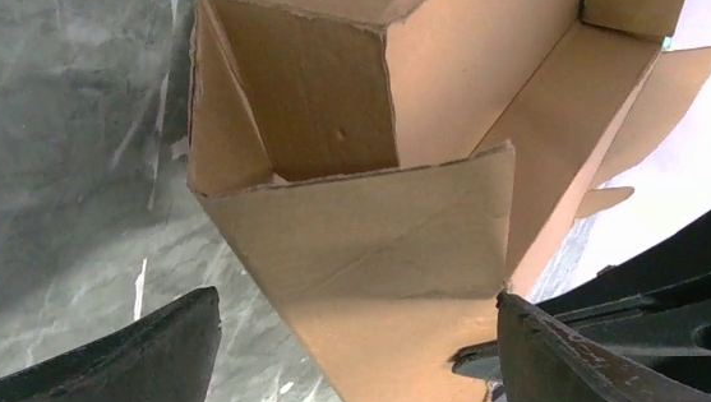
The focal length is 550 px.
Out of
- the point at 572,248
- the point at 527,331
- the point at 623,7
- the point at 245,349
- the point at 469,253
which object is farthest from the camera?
the point at 572,248

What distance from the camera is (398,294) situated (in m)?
0.154

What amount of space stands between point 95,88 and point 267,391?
160 millimetres

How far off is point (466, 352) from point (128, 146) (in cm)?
12.5

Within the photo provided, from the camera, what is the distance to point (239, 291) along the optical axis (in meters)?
0.215

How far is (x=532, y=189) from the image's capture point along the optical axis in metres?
0.276

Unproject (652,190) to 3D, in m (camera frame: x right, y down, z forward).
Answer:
(0.367, -0.013, 0.664)

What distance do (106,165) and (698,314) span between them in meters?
0.181

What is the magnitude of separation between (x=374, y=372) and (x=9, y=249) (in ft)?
0.373

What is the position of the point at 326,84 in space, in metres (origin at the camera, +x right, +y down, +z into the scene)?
(-0.007, -0.029, 0.140)

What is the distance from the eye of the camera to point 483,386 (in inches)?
8.15

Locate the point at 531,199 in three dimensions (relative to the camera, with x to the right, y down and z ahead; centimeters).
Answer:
(8.8, 0.0, 27.3)

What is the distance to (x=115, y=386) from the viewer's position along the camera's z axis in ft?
0.294

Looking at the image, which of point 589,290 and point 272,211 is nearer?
point 272,211

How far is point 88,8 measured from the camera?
5.48 inches

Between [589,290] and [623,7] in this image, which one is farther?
[623,7]

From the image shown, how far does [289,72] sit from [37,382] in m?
0.091

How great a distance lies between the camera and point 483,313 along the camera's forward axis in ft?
0.546

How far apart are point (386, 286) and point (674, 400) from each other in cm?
8.5

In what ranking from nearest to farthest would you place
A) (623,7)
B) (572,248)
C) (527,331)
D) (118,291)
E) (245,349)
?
1. (527,331)
2. (118,291)
3. (245,349)
4. (623,7)
5. (572,248)

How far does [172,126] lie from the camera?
0.168m

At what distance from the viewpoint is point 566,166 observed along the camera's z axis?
11.07 inches

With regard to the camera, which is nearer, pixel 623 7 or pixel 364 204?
pixel 364 204
